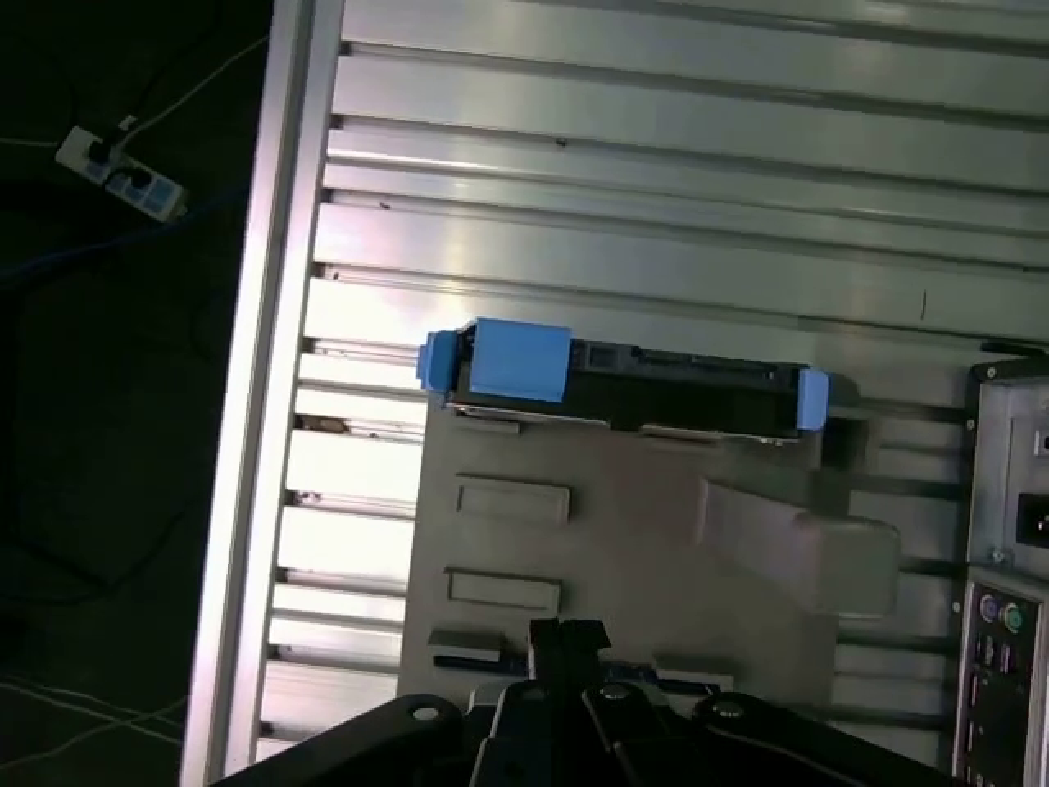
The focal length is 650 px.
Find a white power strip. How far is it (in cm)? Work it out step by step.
Position in the image: (161, 197)
Opposite edges: (64, 142), (184, 213)
Apparent size = √((184 − 64)² + (213 − 142)²) = 139 px
Actual size ≈ 23.9 cm
Depth = focal length × actual size ÷ apparent size = 650 × 23.9 ÷ 139 = 111.8 cm
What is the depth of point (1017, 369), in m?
0.31
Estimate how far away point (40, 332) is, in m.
1.12
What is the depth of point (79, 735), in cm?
111.3
